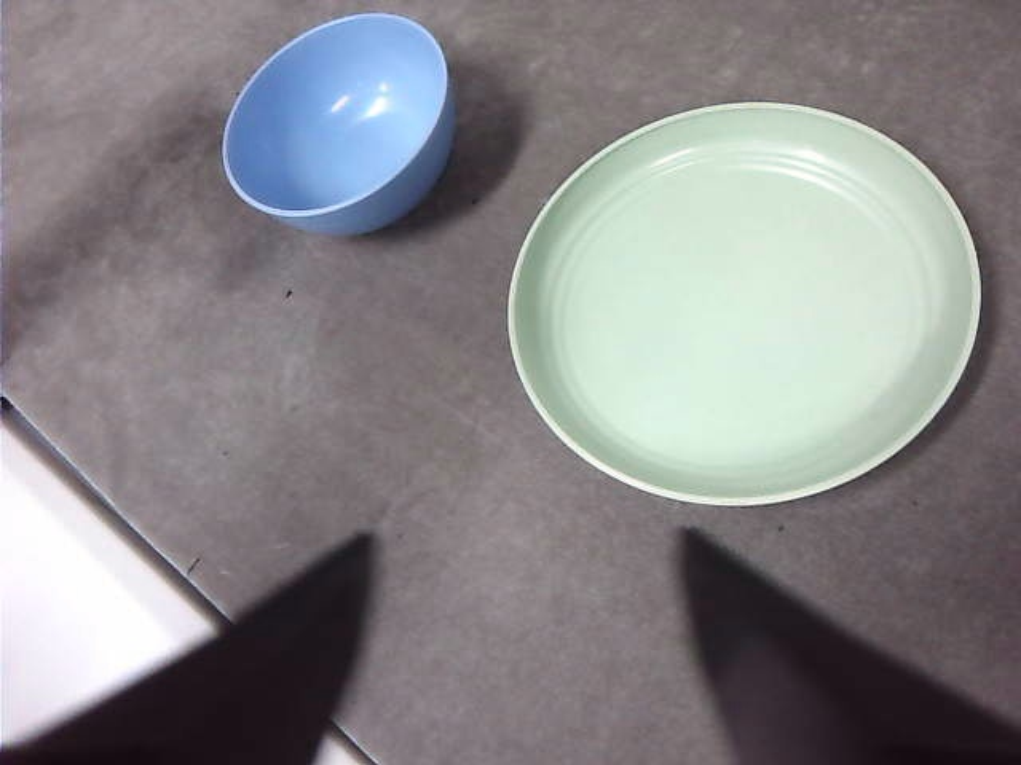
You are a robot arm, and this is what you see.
**To centre the green plate at <745, 287> in the next shot, should the wrist yaw left or right?**
right

**Would swinging the camera right bring the blue bowl at <339, 134> closer to the middle of the image?**
no

